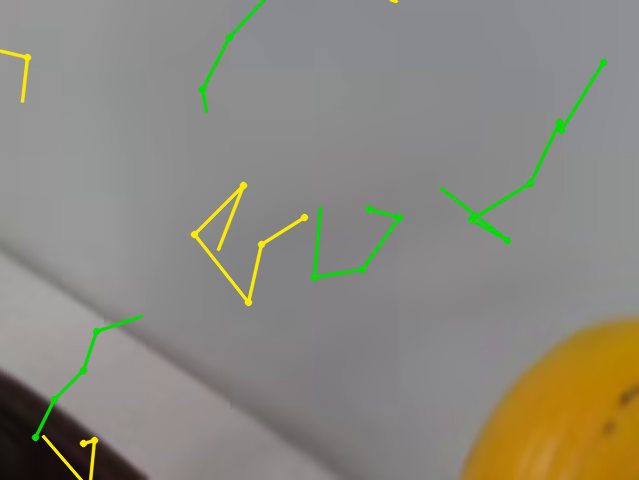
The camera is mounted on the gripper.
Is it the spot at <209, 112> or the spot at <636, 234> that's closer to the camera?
The spot at <636, 234>, it seems.

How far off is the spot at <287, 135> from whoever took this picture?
Maybe 38.2 cm.

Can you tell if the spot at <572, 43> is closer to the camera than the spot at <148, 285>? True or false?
True

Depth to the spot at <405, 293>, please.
Somewhere near 38.7 cm.

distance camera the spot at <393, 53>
The spot at <393, 53> sits about 33.2 cm away.

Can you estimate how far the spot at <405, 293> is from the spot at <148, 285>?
Around 18.0 cm.

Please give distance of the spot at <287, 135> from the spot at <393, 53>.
~7.4 cm

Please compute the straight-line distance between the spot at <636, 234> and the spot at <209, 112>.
I'd say 21.0 cm.

